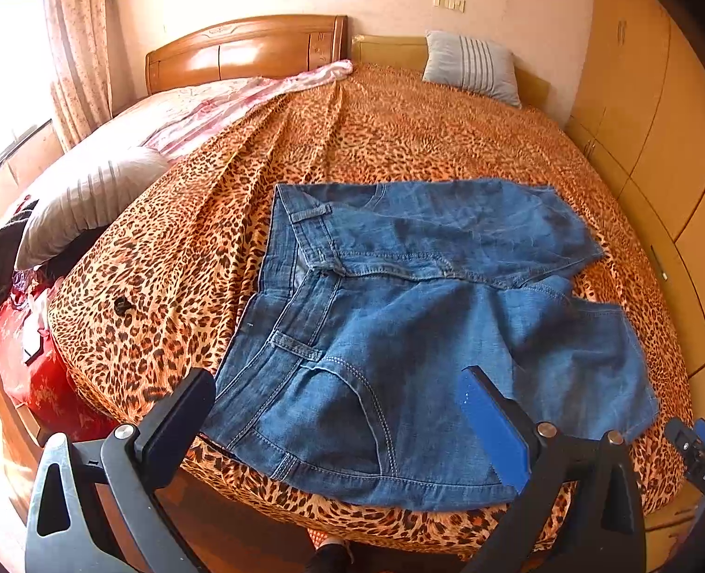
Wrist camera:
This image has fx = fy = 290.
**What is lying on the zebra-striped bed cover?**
The cover is leopard print, not zebra-striped; denim pants lie on it.

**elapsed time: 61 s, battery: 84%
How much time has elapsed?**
The elapsed time is 61 seconds.

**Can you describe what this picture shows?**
A two-jawed gripper on each side of the foreground faces a bed in a bedroom, with clothing spread out on the patterned cover and wooden furniture around it.

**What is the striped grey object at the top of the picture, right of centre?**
A pillow.

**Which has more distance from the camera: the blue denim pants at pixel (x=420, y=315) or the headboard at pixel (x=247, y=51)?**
headboard

